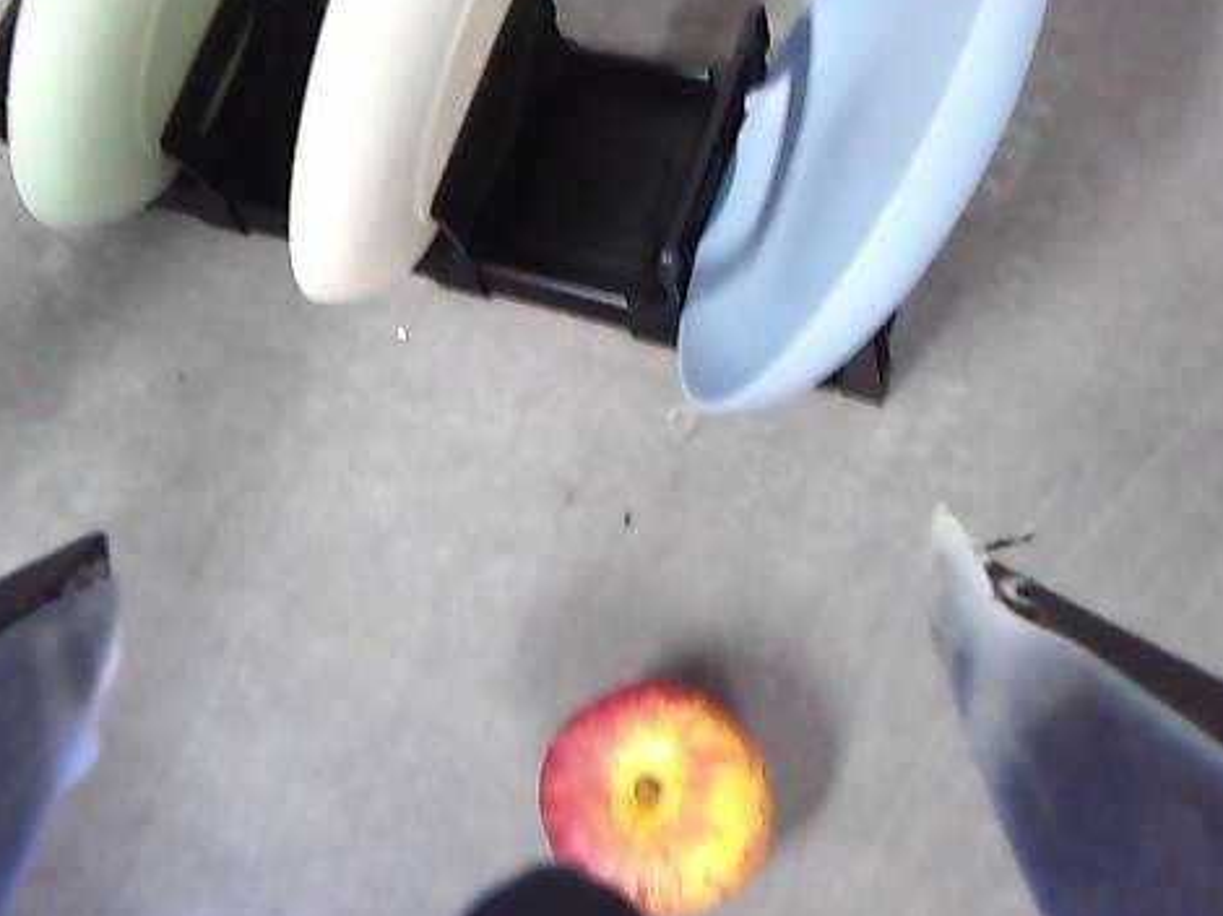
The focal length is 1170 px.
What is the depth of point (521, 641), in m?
0.44
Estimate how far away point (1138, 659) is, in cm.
10.2
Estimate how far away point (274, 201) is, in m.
0.52
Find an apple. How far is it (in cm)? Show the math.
Location: (657, 808)
Edges: (560, 731), (762, 859)
Apparent size = sqrt((762 - 560)**2 + (859 - 731)**2) = 239 px
True size ~ 7.0 cm
Distance from the camera = focal length * true size / apparent size = 1170 * 7.0 / 239 = 34.3 cm
